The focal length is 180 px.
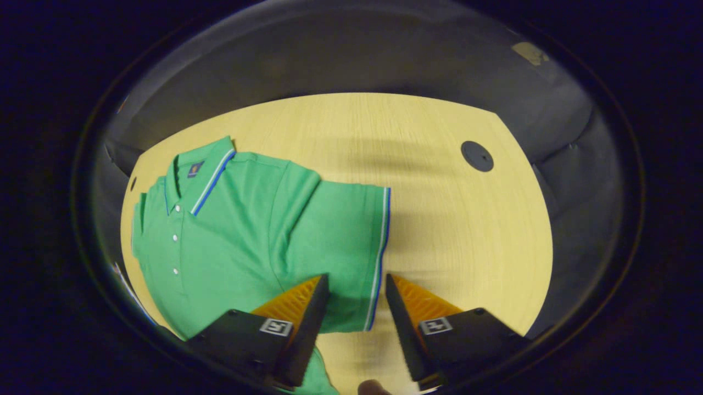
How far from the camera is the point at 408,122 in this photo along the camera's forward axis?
0.210 metres

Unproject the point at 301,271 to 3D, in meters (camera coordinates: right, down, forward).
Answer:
(-0.045, 0.069, 0.140)

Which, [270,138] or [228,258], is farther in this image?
[270,138]

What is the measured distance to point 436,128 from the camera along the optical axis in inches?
8.16

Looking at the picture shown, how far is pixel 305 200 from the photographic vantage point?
0.166m

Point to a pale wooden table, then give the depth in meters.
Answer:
(439, 231), 0.151 meters

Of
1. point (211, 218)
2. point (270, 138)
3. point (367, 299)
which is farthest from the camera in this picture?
point (270, 138)

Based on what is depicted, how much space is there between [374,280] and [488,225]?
140 millimetres

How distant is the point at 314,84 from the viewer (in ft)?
0.729

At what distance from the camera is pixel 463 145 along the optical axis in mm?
196

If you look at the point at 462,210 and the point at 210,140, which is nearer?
the point at 462,210

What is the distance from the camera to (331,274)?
0.456ft

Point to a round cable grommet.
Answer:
[477, 156]

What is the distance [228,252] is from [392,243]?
162 millimetres

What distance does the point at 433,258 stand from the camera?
0.141 meters

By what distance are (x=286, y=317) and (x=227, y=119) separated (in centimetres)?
35.1

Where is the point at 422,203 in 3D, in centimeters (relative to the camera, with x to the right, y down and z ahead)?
(6.7, 0.2, 16.2)

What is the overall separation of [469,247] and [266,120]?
0.322 metres

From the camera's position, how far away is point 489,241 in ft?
0.470

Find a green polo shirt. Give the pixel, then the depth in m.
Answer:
(235, 236), 0.143 m
